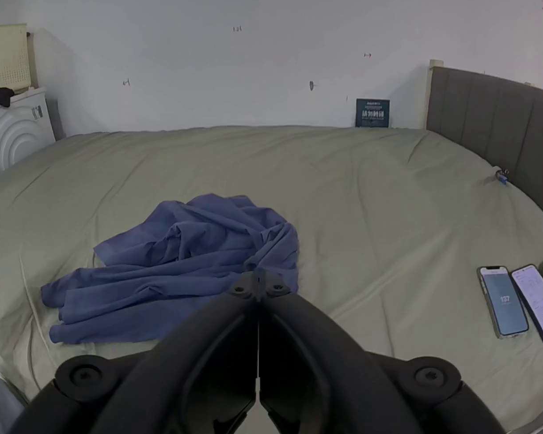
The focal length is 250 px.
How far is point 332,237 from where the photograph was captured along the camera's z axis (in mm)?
459

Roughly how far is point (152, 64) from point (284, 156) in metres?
0.90

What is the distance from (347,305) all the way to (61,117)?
6.179ft

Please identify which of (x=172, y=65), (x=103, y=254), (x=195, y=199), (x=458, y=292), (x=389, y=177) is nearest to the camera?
(x=458, y=292)

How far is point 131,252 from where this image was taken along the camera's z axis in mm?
384

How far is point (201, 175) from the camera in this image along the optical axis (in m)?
0.67

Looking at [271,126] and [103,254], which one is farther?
[271,126]

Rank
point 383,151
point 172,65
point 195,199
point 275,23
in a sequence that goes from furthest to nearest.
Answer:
point 172,65 → point 275,23 → point 383,151 → point 195,199

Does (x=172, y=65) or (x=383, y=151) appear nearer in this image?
(x=383, y=151)

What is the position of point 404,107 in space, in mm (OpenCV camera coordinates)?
(689, -523, 1074)

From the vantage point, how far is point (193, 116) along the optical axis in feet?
3.83

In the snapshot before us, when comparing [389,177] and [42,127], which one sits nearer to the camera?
[389,177]

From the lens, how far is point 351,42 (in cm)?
92.0

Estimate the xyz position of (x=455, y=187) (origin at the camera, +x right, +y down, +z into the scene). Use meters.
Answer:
(0.478, -0.054, 0.541)

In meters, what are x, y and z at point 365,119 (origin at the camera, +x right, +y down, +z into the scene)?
(0.477, -0.469, 1.128)

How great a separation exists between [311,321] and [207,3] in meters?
1.29

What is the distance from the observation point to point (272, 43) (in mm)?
950

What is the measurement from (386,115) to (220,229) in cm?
108.8

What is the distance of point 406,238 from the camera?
1.439 ft

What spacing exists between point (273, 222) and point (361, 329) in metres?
0.24

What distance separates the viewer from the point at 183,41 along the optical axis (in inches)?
37.21

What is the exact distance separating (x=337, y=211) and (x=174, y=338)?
0.48 m

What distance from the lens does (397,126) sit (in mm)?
1135
